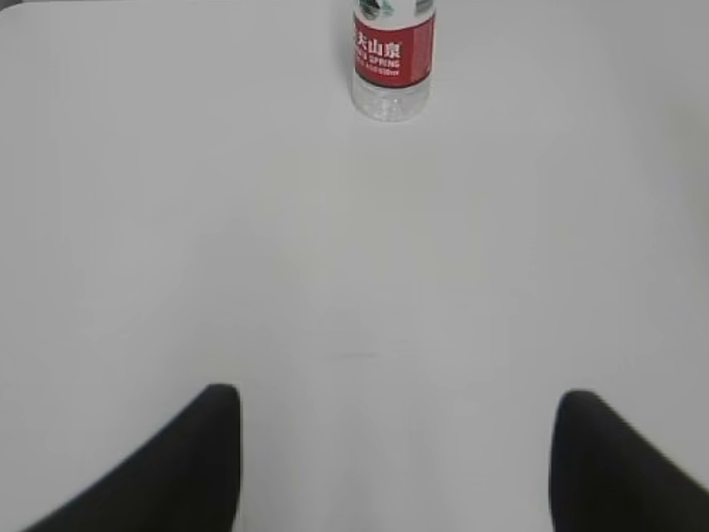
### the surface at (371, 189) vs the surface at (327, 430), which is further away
The surface at (371, 189), by depth.

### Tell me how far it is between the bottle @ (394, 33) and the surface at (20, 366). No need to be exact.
approx 0.32 m

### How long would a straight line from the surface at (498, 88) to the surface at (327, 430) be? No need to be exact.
About 0.34 m apart.

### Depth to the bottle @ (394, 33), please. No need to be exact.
About 0.49 m.

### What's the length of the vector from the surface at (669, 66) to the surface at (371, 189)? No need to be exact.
I get 0.31 m.

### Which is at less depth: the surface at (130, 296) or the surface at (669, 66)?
Looks like the surface at (130, 296).

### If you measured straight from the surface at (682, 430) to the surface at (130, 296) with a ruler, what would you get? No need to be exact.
About 0.33 m, straight-line.

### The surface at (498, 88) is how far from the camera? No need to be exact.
Somewhere near 0.58 m.

